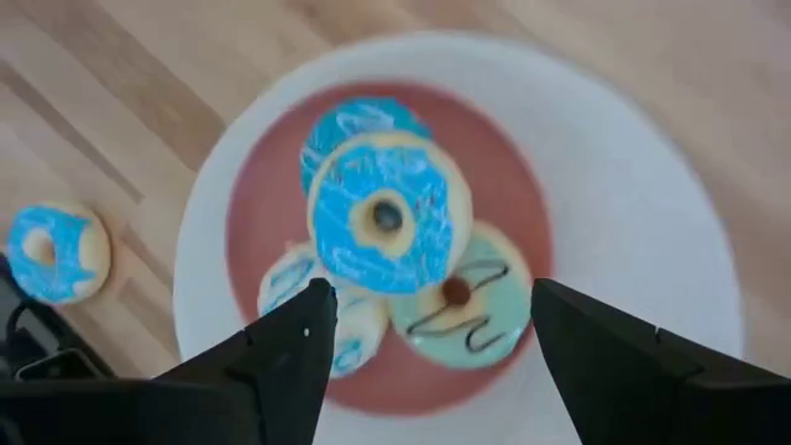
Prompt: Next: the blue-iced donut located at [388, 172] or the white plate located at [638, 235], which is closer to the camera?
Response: blue-iced donut

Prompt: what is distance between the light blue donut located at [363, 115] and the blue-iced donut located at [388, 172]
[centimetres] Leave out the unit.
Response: 5.1

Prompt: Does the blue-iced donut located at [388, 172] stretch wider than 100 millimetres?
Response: Nope

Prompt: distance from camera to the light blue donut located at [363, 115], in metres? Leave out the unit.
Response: 0.217

